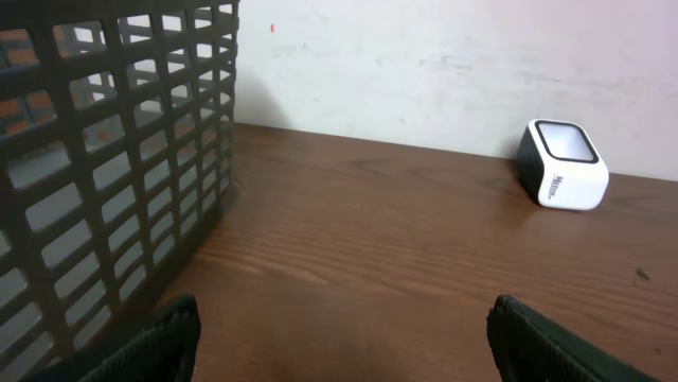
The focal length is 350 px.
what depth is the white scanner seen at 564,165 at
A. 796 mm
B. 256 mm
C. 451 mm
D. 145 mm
C
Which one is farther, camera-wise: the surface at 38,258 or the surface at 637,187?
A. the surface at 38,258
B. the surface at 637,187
B
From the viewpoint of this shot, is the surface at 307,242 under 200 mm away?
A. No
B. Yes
A
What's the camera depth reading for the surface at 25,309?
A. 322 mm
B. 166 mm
B
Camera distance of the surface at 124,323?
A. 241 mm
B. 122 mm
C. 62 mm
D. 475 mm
A
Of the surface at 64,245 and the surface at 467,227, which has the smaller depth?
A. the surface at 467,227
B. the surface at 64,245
B
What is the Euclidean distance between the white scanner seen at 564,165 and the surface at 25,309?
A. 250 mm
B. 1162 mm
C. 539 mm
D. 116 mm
C
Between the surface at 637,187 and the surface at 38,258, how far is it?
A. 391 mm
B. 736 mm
B
